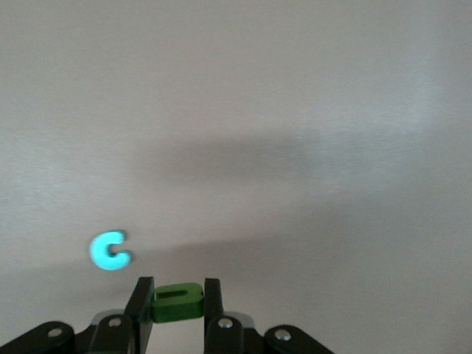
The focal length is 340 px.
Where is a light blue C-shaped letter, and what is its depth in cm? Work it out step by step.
Pixel: (105, 251)
Opposite edges: (103, 234), (115, 269)
Size in the image = sqrt((115 - 103)^2 + (269 - 234)^2) = 37 px
Real size: about 2.4 cm
Distance from the camera = focal length * real size / size in the image = 340 * 2.4 / 37 = 22.1 cm
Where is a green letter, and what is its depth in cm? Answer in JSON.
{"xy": [177, 301], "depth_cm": 14.9}
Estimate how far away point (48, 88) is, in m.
0.214
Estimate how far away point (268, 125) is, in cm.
22.9
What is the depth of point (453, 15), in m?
0.240
